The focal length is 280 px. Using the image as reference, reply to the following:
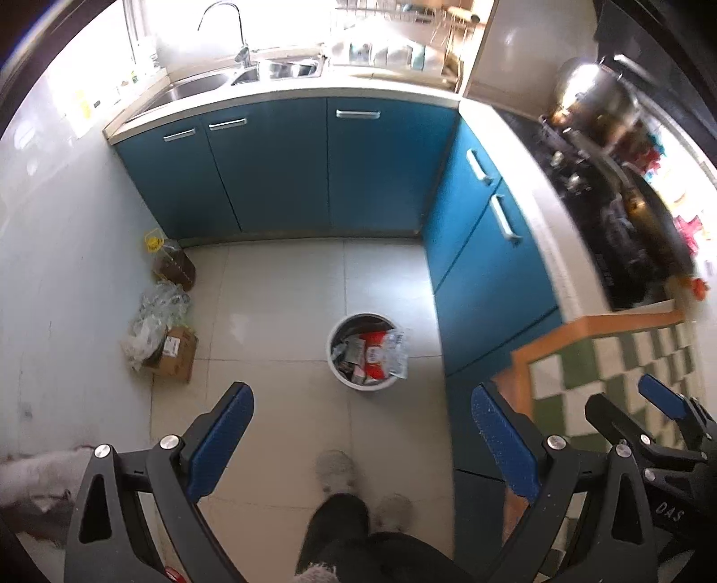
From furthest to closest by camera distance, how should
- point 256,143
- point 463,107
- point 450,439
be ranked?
point 450,439
point 256,143
point 463,107

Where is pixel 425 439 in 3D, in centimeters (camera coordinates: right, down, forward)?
(24.1, 48.5, 86.2)

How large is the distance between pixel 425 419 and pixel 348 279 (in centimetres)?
63.9

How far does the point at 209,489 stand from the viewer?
6.3 cm

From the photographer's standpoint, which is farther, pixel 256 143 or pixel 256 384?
pixel 256 384

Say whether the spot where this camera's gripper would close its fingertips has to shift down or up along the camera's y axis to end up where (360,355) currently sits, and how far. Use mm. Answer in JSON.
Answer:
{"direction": "down", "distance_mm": 129}

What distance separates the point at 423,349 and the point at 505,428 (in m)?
0.956

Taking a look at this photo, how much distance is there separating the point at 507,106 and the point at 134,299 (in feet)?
4.964

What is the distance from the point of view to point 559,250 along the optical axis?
344 millimetres

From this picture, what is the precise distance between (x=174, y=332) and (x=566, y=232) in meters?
1.163

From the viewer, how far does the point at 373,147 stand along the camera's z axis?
0.760 m

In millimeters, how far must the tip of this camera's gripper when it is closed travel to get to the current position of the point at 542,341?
398

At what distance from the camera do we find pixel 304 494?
29.54 inches

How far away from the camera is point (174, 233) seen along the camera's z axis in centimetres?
101.5

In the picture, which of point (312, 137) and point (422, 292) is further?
point (422, 292)

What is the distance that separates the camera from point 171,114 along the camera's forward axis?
52.5 centimetres

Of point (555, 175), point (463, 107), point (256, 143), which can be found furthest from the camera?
point (256, 143)

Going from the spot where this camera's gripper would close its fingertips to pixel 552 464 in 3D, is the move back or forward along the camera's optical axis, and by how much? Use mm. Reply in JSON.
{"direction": "back", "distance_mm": 64}

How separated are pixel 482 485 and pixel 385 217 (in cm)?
100.7

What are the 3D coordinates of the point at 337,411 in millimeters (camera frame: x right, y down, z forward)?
(-71, 375, 896)

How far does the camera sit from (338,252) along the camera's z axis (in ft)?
3.951

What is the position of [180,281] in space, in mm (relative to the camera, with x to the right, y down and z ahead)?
(-771, -91, 1006)

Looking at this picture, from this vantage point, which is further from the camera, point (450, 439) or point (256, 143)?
point (450, 439)

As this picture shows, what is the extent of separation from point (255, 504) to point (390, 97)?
1.355 metres

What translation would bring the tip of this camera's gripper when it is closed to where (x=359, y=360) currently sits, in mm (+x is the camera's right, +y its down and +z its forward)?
(7, 144, 702)

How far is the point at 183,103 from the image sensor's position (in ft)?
1.799

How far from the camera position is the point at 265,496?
28.77 inches
